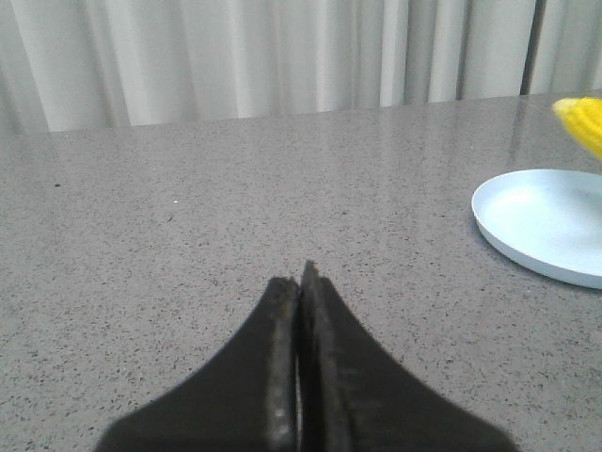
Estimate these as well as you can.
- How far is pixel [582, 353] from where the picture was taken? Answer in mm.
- 304 mm
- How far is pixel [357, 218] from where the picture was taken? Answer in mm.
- 462 mm
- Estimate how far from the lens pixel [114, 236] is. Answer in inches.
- 17.9 in
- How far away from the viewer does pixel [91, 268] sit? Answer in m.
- 0.409 m
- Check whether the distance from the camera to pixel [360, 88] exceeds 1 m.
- no
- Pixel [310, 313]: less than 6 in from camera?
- yes
